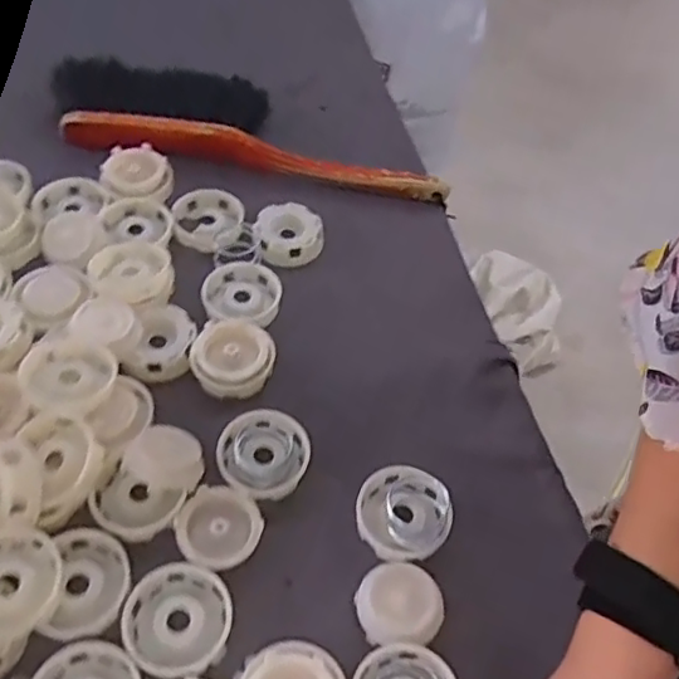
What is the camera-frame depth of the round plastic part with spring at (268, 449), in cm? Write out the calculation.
Edge pixels: (215, 454), (311, 454)
Actual span across the view: about 6.5 cm
Span in the image = 311 - 215 = 96 px
Focal length: about 720 px
Distance from the camera = focal length * actual span / span in the image = 720 * 6.5 / 96 = 48.8 cm
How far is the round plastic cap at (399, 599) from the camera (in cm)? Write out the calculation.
Edge pixels: (353, 602), (443, 602)
Actual span across the view: about 5.6 cm
Span in the image = 443 - 353 = 90 px
Distance from the camera = focal length * actual span / span in the image = 720 * 5.6 / 90 = 44.8 cm
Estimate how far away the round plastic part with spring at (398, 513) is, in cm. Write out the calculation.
Edge pixels: (355, 513), (453, 513)
Actual span across the view: about 6.4 cm
Span in the image = 453 - 355 = 98 px
Distance from the camera = focal length * actual span / span in the image = 720 * 6.4 / 98 = 47.0 cm
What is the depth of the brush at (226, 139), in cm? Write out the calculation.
Edge pixels: (58, 121), (447, 184)
Actual span across the view: about 35.7 cm
Span in the image = sqrt((447 - 58)^2 + (184 - 121)^2) = 394 px
Distance from the camera = focal length * actual span / span in the image = 720 * 35.7 / 394 = 65.2 cm
